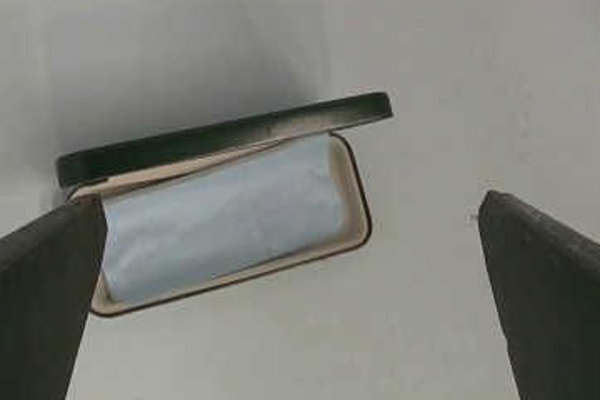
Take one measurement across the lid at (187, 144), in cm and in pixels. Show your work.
Physical size ≈ 15.7 cm
Endpoints: (57, 172), (389, 102)
Apparent size = sqrt((389 - 57)^2 + (172 - 102)^2) = 339 px
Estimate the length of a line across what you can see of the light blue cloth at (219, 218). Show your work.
Physical size ≈ 5.7 cm
Endpoints: (205, 171), (236, 269)
Apparent size = sqrt((236 - 205)^2 + (269 - 171)^2) = 103 px
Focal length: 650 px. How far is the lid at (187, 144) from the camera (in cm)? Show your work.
Distance from the camera = focal length * physical size / apparent size = 650 * 15.7 / 339 = 30.1 cm
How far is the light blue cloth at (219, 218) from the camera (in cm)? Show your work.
Distance from the camera = focal length * physical size / apparent size = 650 * 5.7 / 103 = 36.0 cm
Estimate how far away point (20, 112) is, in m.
0.347
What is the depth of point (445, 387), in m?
0.385
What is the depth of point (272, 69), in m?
0.397
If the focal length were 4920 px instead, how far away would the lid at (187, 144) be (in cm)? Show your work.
Distance from the camera = focal length * physical size / apparent size = 4920 * 15.7 / 339 = 227.9 cm
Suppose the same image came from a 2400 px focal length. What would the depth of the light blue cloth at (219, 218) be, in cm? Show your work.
Distance from the camera = focal length * physical size / apparent size = 2400 * 5.7 / 103 = 132.8 cm
